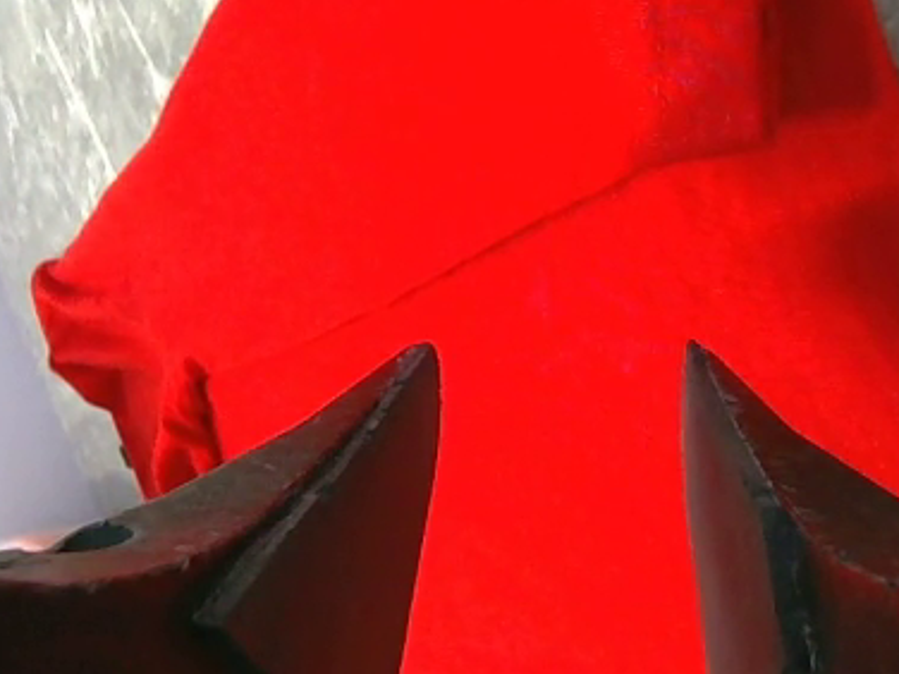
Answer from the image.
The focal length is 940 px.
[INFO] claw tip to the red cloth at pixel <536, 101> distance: 69 mm.
